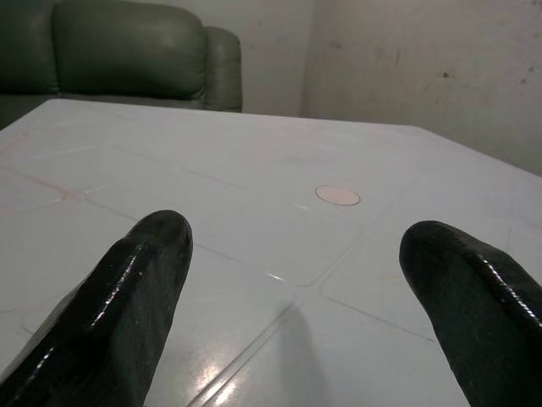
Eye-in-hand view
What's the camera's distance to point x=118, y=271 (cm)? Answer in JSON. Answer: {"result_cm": 6.5}
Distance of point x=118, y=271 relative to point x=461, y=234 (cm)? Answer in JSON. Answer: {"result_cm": 7.7}
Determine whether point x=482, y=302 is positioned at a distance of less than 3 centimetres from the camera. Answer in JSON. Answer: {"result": false}
